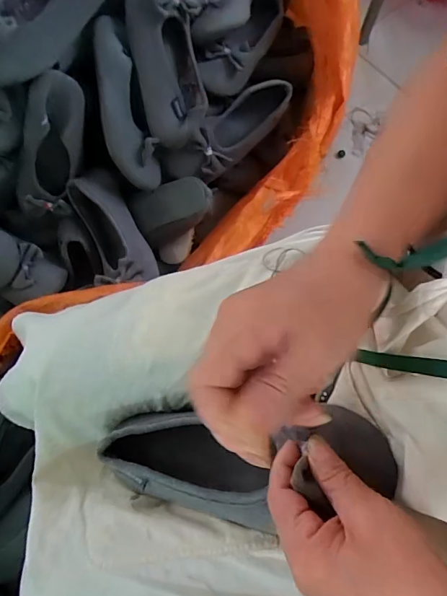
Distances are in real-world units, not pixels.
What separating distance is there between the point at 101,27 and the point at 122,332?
0.511 metres

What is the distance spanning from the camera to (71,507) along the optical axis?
37.0cm

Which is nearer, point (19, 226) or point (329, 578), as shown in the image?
point (329, 578)

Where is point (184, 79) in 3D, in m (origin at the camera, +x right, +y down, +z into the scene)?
(-0.061, -0.344, 0.665)

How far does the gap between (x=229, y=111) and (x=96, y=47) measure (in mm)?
224

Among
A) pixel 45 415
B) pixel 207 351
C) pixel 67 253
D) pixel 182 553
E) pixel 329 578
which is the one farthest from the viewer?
pixel 67 253

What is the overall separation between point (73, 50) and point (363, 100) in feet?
2.222

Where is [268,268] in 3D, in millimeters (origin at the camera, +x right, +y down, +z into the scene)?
(42, -28, 390)

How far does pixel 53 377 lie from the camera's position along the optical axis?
0.351m

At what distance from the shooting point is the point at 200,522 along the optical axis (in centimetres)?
34.0

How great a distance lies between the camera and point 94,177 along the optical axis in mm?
673

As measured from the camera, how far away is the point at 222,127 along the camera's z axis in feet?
2.264

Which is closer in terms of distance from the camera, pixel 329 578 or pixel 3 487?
pixel 329 578

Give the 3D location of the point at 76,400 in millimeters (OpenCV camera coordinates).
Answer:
(-125, 88, 360)

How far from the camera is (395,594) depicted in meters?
0.218

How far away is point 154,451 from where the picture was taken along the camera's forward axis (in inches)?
14.91

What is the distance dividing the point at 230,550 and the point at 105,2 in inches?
28.44

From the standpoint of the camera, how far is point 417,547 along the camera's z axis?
22.9cm

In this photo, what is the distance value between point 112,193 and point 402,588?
624mm

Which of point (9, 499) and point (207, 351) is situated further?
point (9, 499)

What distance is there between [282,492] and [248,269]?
0.659 feet

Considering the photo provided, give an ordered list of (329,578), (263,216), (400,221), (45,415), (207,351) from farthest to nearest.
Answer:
1. (263,216)
2. (45,415)
3. (400,221)
4. (329,578)
5. (207,351)

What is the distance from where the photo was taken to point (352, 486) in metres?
0.258
